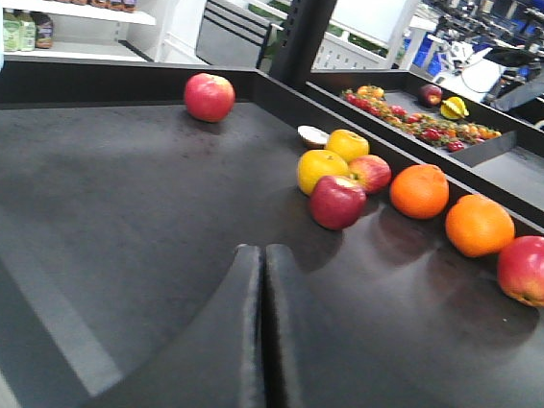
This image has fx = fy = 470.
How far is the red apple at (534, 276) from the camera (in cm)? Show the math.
Real size ≈ 9.7 cm
Edge pixels: (534, 235), (534, 305)
Apparent size = 305 − 235 = 70 px
Distance = focal length × real size / apparent size = 470 × 9.7 / 70 = 65.1 cm
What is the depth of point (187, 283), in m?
0.509
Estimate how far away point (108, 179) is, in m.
0.638
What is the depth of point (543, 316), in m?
0.682
